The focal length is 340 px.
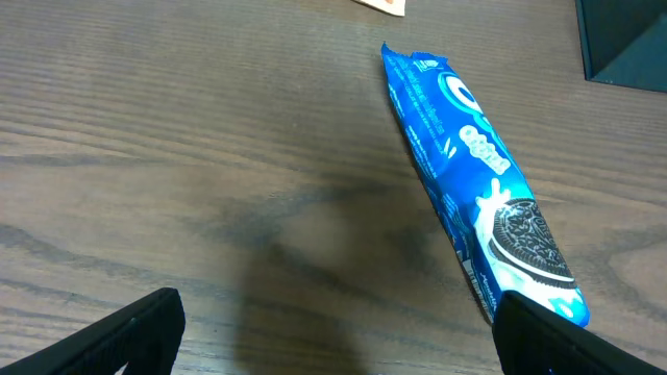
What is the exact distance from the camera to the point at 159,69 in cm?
23.4

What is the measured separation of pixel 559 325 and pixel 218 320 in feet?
0.52

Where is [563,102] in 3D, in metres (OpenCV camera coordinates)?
(0.160, -0.061, 0.237)

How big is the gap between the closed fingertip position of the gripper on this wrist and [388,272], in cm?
10.0

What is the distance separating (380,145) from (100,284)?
0.18m

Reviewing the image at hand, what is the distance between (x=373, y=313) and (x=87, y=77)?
0.24 m

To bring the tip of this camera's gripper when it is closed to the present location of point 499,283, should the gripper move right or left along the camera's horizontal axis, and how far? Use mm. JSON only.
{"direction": "right", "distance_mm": 77}

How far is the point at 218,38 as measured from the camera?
9.67 inches

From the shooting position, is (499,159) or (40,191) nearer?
(499,159)

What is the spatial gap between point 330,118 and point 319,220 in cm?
7.0

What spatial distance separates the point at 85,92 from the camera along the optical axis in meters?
0.23

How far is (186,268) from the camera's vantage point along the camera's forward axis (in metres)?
0.19

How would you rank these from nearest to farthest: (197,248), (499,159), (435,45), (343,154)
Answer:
1. (499,159)
2. (197,248)
3. (343,154)
4. (435,45)

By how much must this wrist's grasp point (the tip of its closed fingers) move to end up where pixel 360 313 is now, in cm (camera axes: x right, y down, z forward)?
(1.4, 3.3, 8.6)

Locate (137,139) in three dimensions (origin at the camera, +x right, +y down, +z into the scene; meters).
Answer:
(-0.127, -0.031, 0.214)

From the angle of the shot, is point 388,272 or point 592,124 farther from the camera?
point 592,124

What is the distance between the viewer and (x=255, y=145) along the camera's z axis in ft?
0.71

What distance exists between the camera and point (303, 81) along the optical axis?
0.769 feet

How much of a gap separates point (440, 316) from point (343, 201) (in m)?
0.08

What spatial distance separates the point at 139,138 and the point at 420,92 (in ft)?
0.58

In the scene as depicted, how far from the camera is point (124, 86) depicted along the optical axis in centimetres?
22.8

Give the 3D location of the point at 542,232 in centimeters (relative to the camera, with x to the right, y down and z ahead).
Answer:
(9.7, 2.1, 15.8)

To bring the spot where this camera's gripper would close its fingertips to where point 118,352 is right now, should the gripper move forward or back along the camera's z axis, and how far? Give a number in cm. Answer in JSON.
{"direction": "back", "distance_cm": 2.5}

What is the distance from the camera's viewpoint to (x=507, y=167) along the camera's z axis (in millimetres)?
168

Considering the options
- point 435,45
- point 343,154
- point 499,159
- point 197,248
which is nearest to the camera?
point 499,159

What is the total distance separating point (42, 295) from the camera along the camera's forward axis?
0.587 feet
